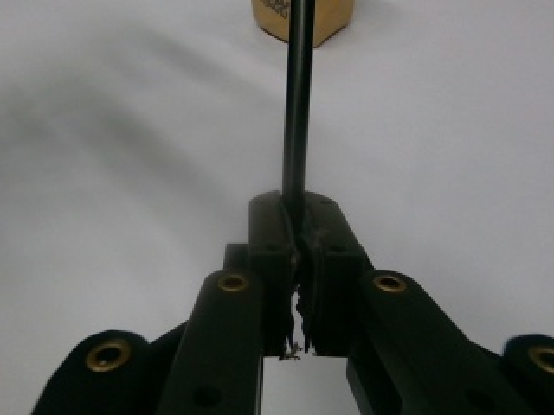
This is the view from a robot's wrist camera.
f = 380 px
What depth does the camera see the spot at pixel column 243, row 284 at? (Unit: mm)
74
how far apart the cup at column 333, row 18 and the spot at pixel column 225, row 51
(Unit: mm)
91
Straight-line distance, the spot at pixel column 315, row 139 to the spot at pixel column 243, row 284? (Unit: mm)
192
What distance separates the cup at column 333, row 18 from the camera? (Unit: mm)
295
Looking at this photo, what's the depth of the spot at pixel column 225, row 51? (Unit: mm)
316
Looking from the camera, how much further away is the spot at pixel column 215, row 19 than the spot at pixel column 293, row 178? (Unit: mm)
243
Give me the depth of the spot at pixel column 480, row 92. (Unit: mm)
264
